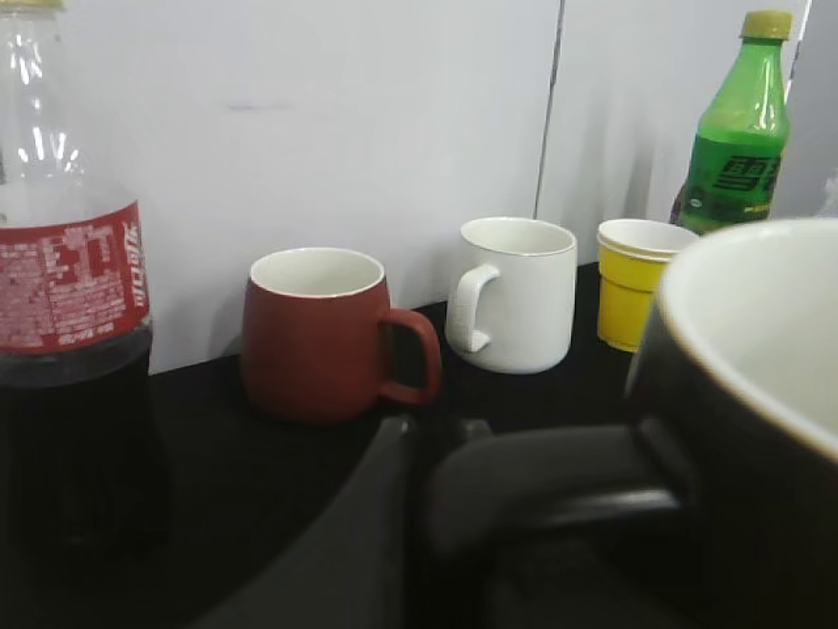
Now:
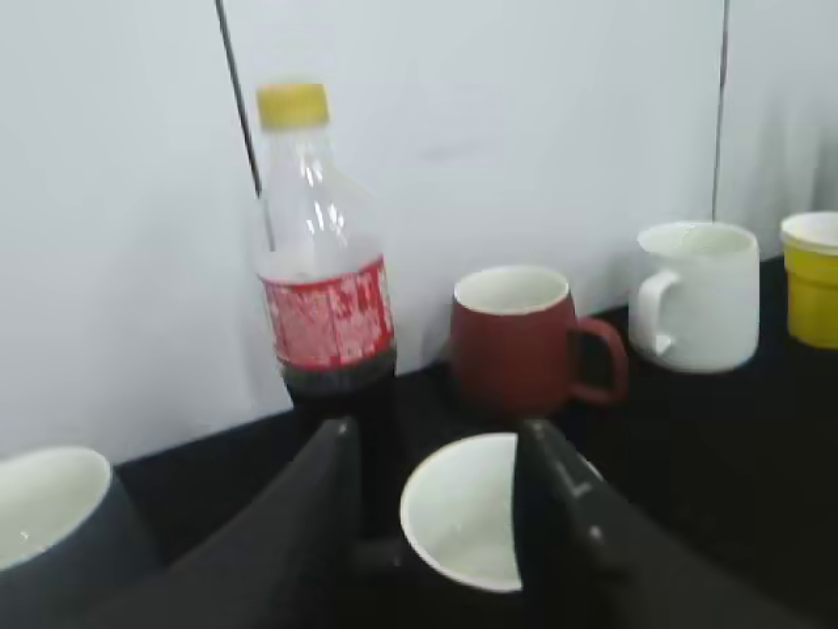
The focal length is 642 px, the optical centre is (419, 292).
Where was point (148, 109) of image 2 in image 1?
out of view
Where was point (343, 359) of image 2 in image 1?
[63, 340]
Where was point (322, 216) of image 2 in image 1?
[43, 144]
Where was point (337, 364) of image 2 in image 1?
[52, 347]
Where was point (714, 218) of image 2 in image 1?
[536, 216]
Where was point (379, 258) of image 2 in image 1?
[128, 208]
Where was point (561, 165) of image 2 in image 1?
[386, 141]
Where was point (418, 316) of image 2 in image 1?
[209, 299]
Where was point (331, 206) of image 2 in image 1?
[61, 134]
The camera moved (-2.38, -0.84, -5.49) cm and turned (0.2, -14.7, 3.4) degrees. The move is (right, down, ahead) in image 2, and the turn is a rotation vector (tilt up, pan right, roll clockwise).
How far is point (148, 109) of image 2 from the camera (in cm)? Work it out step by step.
Same point in image 1: out of view, so can't triangulate
Depth ≈ 36.5 cm
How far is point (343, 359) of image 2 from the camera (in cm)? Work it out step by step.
Same point in image 1: (63, 340)
Lens distortion: small
Corrected for the turn = (63, 340) rotated by (-0.2, 14.7, -3.4) degrees = (258, 352)
Parallax in x = 258 − 343 = -85 px
Pixels from centre = 258 − 419 = -161 px
Depth = (focal length × move right − pixels from centre × move ahead) / parallax = (642 × (-2.38) − (-161) × (-5.49)) / (-85) = (-1527.96 − 883.89) / (-85) = -2411.85 / (-85) = 28.4 cm
